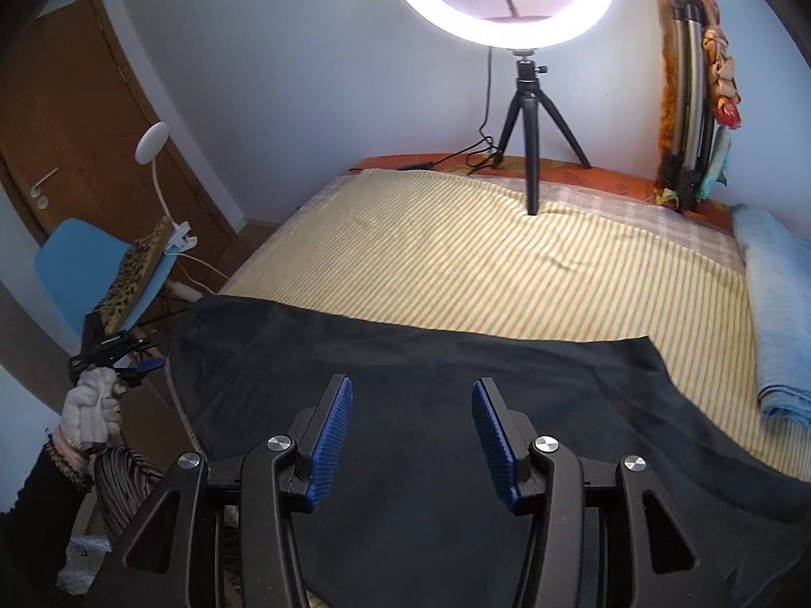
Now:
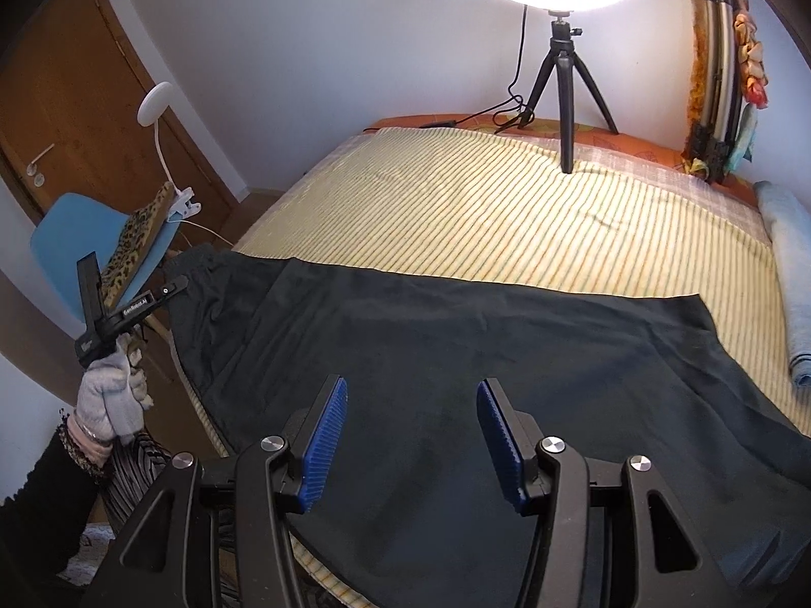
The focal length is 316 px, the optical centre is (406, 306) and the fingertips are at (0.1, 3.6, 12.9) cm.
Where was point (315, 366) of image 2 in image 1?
[290, 403]
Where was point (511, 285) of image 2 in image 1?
[463, 333]
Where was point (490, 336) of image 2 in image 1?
[440, 381]
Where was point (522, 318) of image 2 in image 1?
[471, 365]
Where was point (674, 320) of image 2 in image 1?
[623, 362]
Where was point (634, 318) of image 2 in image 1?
[579, 363]
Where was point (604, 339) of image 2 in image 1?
[548, 384]
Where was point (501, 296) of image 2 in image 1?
[452, 343]
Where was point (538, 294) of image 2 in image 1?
[488, 341]
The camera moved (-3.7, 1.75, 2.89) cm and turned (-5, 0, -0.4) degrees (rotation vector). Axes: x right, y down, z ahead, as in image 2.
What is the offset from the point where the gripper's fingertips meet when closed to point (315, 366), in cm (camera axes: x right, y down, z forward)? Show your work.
Match in image 1: (290, 403)
Lens distortion: too large to triangulate
Depth by eye ≈ 27.4 cm
Right of the camera ≈ -8.2 cm
Down from the camera ≈ 5.4 cm
Offset = (right, down, depth) − fingertips = (-8.2, 5.4, 27.4) − (0.1, 3.6, 12.9) = (-8.3, 1.8, 14.5) cm
If I closed now, would that point be between the fingertips? no
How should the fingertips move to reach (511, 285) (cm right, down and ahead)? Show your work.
Match in image 1: (463, 333)
Lens distortion: too large to triangulate
Depth by eye ≈ 25.4 cm
Right of the camera ≈ 8.8 cm
Down from the camera ≈ -1.7 cm
Offset = (right, down, depth) − fingertips = (8.8, -1.7, 25.4) − (0.1, 3.6, 12.9) = (8.7, -5.3, 12.5) cm
If I closed now, would that point be between the fingertips? no
